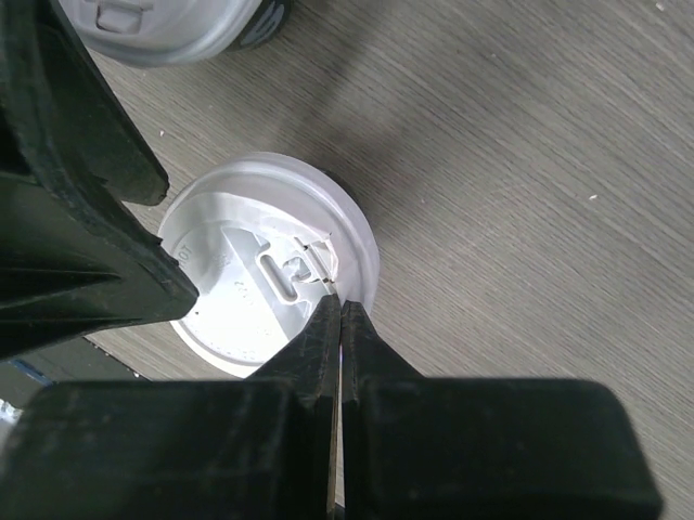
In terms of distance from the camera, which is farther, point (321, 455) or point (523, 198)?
point (523, 198)

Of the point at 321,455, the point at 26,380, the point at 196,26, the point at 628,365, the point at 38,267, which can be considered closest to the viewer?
the point at 321,455

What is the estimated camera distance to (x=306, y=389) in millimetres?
73

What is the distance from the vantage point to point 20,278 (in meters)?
0.095

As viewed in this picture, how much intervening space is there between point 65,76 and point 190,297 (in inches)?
2.95

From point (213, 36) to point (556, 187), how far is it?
18.6 cm

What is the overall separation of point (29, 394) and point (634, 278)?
447 mm

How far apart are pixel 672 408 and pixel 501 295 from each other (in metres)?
0.135

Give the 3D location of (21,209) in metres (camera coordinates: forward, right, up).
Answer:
(0.083, -0.064, 0.010)

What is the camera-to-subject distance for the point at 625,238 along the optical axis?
234mm

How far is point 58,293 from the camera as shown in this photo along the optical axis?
0.100 metres

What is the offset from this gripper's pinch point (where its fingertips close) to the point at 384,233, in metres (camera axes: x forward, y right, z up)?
(0.105, 0.024, 0.034)

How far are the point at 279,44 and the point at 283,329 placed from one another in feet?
0.516

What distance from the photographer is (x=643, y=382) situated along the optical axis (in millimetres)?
263

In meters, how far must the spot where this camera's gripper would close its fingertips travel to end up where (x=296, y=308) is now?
0.017

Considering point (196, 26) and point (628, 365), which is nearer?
point (196, 26)

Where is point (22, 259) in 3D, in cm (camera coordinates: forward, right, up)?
(9.3, -7.3, 0.0)

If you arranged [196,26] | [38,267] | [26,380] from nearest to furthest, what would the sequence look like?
[38,267], [196,26], [26,380]

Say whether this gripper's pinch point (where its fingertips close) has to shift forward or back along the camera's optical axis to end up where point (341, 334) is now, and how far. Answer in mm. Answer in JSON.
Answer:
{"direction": "back", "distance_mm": 40}

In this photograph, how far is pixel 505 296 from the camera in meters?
0.256

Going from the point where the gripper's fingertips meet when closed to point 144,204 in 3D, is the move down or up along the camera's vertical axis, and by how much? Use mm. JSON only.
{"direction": "up", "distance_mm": 41}

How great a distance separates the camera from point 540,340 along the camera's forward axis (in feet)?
0.864

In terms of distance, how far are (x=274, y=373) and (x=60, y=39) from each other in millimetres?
110

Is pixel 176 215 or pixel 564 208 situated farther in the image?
pixel 564 208

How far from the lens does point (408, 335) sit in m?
0.276

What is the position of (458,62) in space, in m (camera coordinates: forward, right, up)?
(0.216, 0.056, 0.101)

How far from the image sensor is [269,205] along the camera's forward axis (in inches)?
5.23
